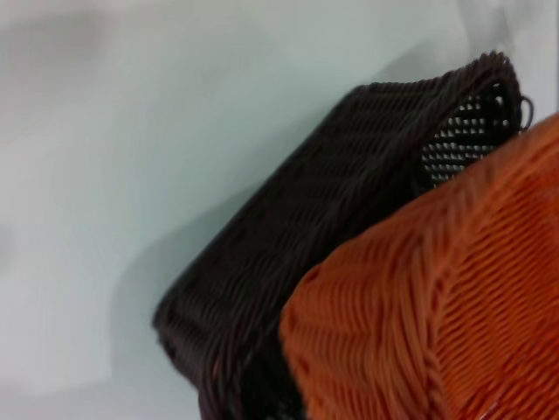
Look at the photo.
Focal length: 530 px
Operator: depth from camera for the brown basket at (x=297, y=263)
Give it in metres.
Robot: around 0.260 metres
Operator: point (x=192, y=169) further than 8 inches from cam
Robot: yep
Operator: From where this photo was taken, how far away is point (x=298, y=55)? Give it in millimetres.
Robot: around 341 millimetres
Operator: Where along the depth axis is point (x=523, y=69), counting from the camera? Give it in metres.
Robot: around 0.570 metres
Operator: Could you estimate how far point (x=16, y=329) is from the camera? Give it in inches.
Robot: around 10.1 inches
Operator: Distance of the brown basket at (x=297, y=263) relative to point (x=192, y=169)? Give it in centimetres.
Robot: around 9.0 centimetres
